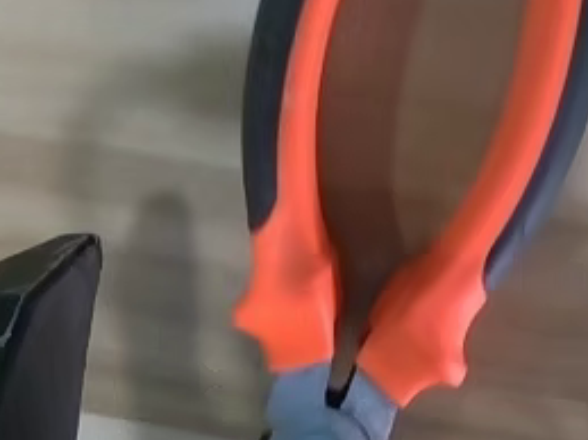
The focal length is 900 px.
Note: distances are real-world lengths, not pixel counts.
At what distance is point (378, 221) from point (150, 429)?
0.209 ft

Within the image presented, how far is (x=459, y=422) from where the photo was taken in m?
0.18

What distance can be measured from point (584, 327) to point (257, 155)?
0.07 meters

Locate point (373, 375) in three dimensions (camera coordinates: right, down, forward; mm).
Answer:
(14, 28, 160)

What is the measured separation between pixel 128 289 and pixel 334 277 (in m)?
0.04

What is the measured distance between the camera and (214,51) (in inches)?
6.61

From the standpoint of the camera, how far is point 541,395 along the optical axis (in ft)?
0.57

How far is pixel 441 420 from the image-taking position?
0.580 ft

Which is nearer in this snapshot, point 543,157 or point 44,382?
point 44,382

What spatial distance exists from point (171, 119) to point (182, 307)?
3.7 cm

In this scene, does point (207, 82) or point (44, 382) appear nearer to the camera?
point (44, 382)

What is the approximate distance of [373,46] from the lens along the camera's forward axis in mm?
165

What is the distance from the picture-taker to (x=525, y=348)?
6.77 inches

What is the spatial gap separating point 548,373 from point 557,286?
0.056 feet

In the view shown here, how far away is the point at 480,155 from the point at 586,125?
0.064ft

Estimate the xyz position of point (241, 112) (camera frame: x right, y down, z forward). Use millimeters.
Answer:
(-10, -20, 170)

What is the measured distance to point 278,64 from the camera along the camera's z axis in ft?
0.51

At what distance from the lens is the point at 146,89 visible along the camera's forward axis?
171 mm

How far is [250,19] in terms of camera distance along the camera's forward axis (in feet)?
0.55

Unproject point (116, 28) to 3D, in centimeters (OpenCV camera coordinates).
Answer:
(-3.3, -3.6, 17.0)

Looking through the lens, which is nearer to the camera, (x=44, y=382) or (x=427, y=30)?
(x=44, y=382)
